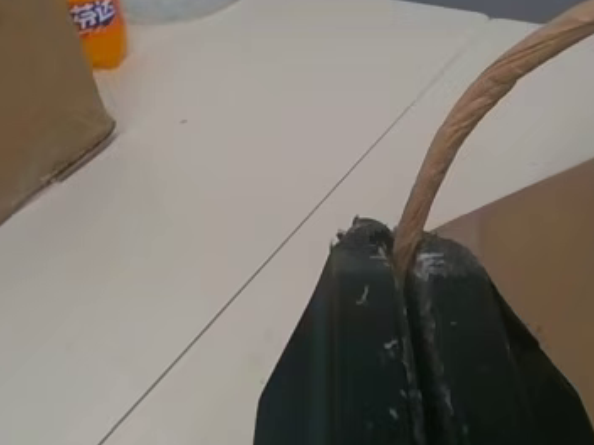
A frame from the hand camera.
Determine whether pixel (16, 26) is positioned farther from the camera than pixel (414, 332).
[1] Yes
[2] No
[1]
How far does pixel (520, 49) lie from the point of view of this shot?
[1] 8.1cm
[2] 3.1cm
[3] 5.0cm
[1]
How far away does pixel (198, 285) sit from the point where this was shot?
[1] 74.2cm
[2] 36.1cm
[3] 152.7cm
[2]
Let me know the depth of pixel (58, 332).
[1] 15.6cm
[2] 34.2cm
[2]
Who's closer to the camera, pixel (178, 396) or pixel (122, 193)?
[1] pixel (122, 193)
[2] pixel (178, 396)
[2]
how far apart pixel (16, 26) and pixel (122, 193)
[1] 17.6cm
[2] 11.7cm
[2]
